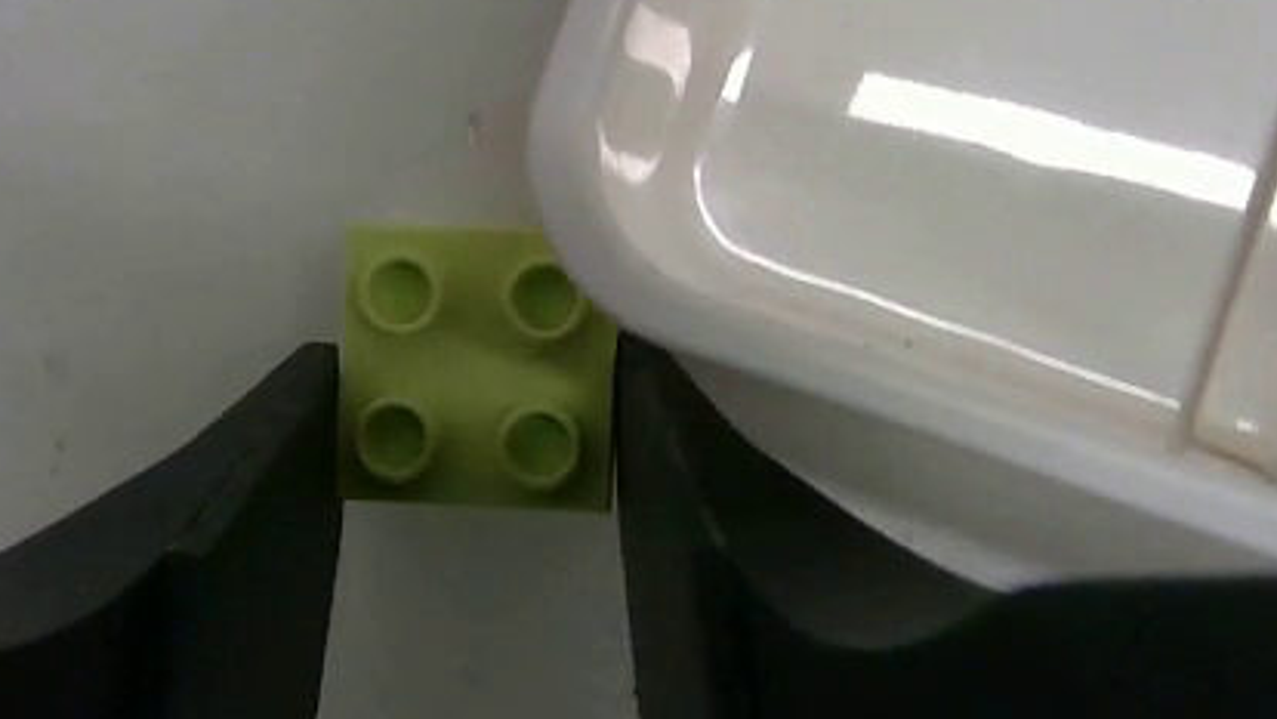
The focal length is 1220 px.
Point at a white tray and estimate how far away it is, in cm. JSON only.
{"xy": [1022, 94], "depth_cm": 14.8}
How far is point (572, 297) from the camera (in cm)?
13.7
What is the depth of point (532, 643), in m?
0.153
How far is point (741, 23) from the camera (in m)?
0.152
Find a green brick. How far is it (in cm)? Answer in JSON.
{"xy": [473, 353], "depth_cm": 13.7}
